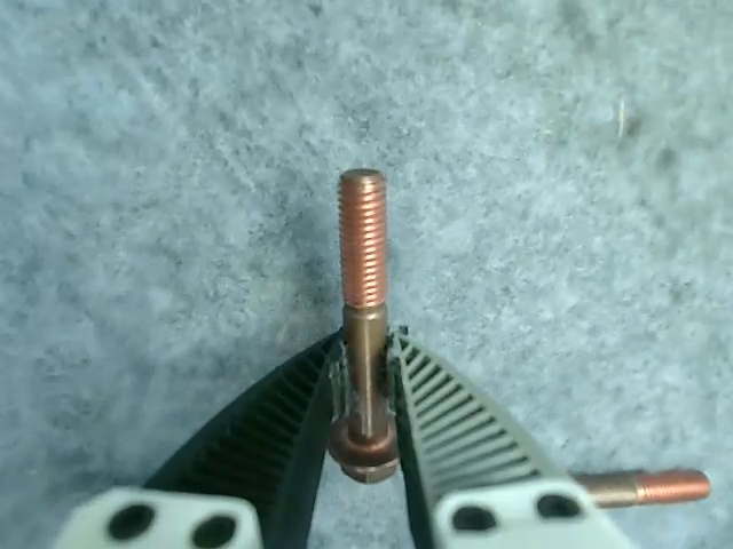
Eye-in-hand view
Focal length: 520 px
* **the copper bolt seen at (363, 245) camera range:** 11 cm
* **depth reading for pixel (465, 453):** 9 cm
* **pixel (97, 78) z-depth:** 11 cm
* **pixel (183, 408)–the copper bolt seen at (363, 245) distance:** 7 cm
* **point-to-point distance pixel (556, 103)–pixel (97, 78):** 11 cm
